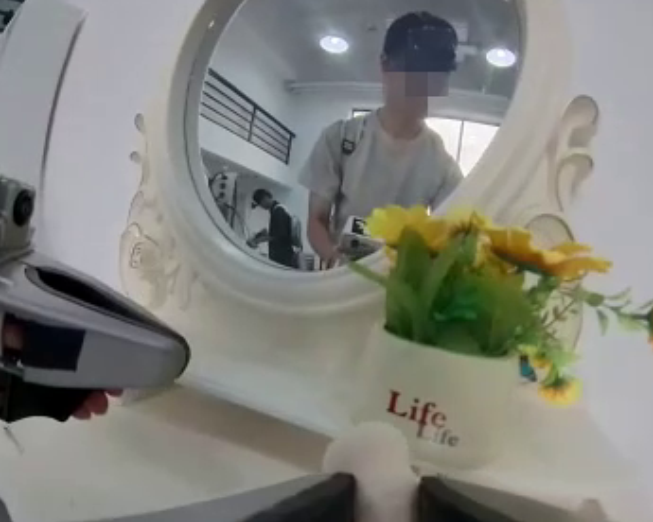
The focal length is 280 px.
Distance of the surface at column 411, row 382 from the lens?
a) 154 millimetres
b) 81 millimetres
a
Which is further off, the surface at column 566, row 496 or the surface at column 332, row 509?
a) the surface at column 332, row 509
b) the surface at column 566, row 496
b
Which is further into the scene, the surface at column 390, row 333 or the surface at column 203, row 460?
a) the surface at column 203, row 460
b) the surface at column 390, row 333
a
Tell me the distance from the camera to the surface at column 269, row 313.
a) 346 millimetres
b) 510 millimetres
a
Please tell me the depth of the surface at column 438, row 227 as seen from the camera.
a) 750 millimetres
b) 174 millimetres
c) 362 millimetres
b
